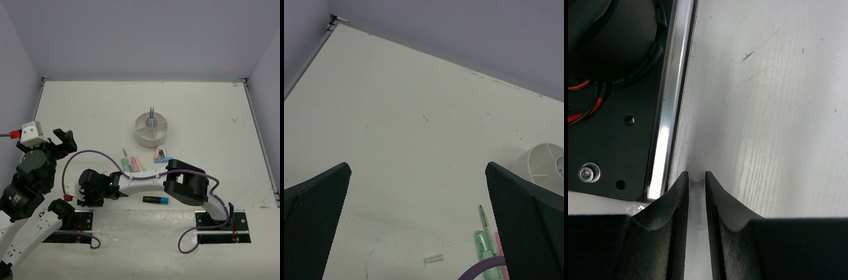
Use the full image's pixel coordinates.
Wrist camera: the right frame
### Find the distance between point 735,109 and the metal rail at 674,105. Answer in a sentence.
The distance of point 735,109 from the metal rail at 674,105 is about 38 mm.

### camera to the metal rail at 674,105 distance pls
Answer in a sentence.
As far as I can tell, the metal rail at 674,105 is 144 mm from the camera.

### Check which of point 741,219 and point 703,160 is farther from the camera. Answer in a sentence.
Seen from the camera, of point 741,219 and point 703,160 the further one is point 703,160.

### Is the separation between point 770,169 and the camera under 70 mm?
no

### Give me the depth of point 693,101. Answer in a sentence.
The camera is separated from point 693,101 by 147 mm.

### i need the depth for point 661,40
Answer in a sentence.
Looking through the camera, point 661,40 is about 131 mm away.

### Point 777,85: less than 83 mm from camera?
no

